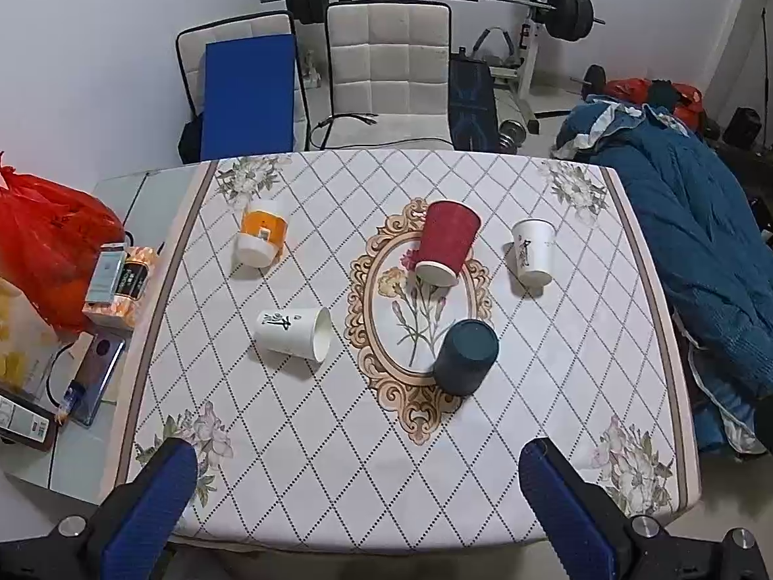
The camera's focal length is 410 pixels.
1. If the hand sits mid-frame, which side of it, left or right, has more room to spare because of the red bag at pixel (44, 232)?
right
2. In standard image coordinates, where y grows downward, which of the red cup at pixel (447, 242) or the dark teal cup at pixel (465, 357) has the larger y value?
the dark teal cup
3. From the camera's view, does putting your hand on the left side of the orange-banded cup at pixel (261, 237) and pushing move the orange-banded cup at pixel (261, 237) toward the red cup at pixel (447, 242)?
yes
4. Taking error as where the robot ended minus where it should be, in image x increasing rightward: if it should be at the orange-banded cup at pixel (261, 237) but ended at the dark teal cup at pixel (465, 357), is the error positive or negative?
positive
